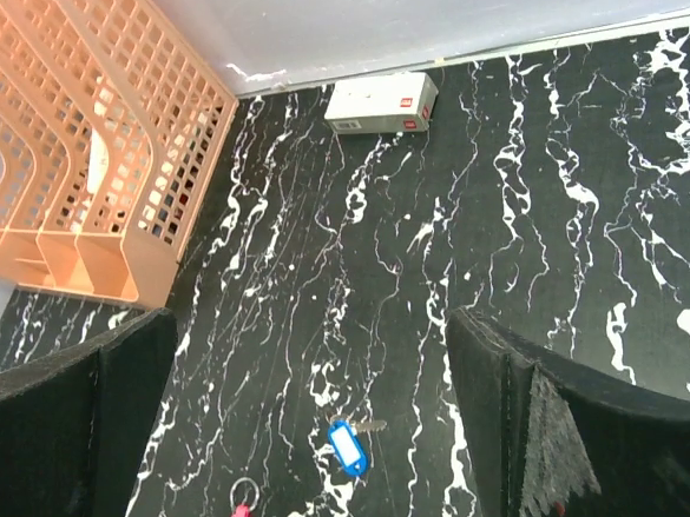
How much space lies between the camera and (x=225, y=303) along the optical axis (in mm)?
524

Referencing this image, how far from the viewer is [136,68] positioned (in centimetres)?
51.0

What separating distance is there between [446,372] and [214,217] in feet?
1.15

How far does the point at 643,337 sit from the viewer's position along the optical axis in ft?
1.14

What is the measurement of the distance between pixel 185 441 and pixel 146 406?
40.2 centimetres

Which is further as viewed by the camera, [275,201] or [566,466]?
[275,201]

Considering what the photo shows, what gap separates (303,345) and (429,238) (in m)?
0.16

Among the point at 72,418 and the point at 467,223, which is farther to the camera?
the point at 467,223

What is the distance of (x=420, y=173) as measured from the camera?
1.602 feet

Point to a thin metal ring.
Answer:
(242, 491)

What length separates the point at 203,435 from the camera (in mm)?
468

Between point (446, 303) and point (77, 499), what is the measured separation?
36.5cm

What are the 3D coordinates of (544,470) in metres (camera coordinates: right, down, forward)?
(0.037, 0.039, 0.085)

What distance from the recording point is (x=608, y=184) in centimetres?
40.5

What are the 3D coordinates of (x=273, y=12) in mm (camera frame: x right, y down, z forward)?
(-87, -297, 558)

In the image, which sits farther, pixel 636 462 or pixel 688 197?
pixel 688 197

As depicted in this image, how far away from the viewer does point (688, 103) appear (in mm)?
405

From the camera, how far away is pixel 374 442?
396 millimetres
